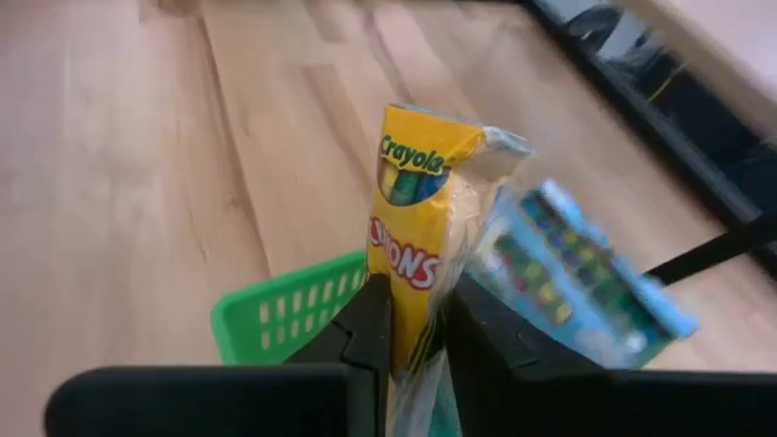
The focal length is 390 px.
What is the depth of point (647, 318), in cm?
13.0
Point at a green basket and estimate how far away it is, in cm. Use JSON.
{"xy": [271, 316], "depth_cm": 16.1}
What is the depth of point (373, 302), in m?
0.083
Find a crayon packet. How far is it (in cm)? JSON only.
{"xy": [449, 158], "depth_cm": 8.3}
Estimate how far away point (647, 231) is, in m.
0.322
